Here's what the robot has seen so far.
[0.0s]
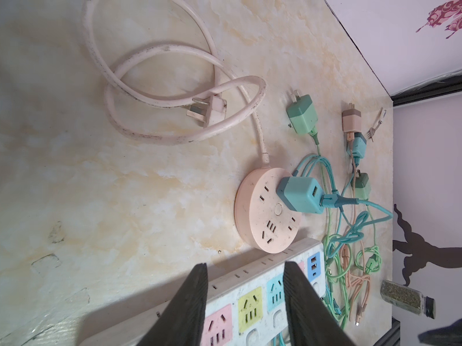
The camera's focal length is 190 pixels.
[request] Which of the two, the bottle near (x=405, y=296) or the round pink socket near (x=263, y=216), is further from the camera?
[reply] the bottle
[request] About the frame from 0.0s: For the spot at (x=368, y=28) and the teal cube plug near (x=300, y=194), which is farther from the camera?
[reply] the spot at (x=368, y=28)
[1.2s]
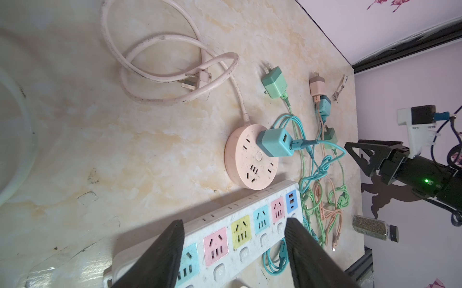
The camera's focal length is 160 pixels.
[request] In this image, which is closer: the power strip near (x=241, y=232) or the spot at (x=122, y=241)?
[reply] the spot at (x=122, y=241)
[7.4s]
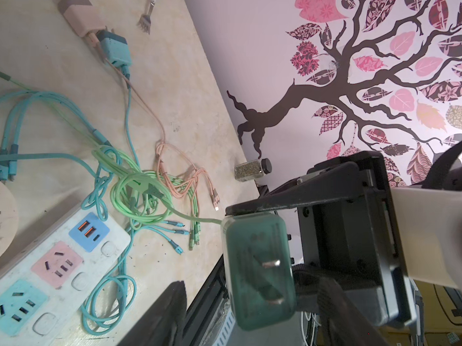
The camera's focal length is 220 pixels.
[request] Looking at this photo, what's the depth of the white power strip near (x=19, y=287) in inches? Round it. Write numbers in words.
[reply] nine inches
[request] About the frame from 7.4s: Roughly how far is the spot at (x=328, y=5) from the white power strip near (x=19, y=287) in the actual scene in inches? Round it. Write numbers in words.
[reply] thirty-one inches
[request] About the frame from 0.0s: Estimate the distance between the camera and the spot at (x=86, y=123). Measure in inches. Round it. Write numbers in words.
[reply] six inches
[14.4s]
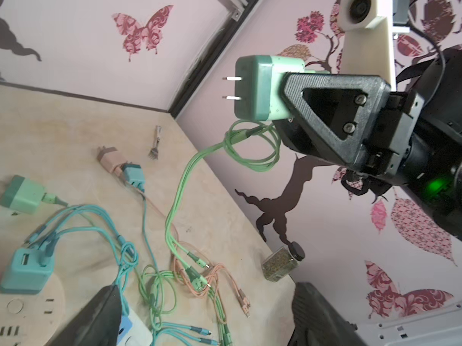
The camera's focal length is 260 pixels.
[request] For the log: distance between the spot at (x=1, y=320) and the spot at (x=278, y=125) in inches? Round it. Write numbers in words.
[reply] thirteen inches
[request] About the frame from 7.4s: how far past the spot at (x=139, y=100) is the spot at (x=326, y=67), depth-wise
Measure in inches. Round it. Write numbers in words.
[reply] seven inches
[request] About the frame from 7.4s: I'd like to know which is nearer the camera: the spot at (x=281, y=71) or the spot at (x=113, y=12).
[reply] the spot at (x=113, y=12)
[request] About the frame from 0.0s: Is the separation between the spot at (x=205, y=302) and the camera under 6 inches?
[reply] yep
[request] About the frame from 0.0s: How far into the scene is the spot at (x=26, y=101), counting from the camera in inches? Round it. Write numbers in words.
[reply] six inches
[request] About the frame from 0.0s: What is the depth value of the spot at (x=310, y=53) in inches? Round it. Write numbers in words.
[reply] fourteen inches
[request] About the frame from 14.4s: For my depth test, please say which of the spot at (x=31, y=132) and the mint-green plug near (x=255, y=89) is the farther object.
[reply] the spot at (x=31, y=132)
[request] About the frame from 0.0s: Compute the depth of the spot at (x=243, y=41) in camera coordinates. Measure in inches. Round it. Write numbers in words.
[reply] ten inches
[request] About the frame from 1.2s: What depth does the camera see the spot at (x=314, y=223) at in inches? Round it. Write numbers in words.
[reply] sixteen inches
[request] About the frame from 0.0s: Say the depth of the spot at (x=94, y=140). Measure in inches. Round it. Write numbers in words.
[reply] six inches
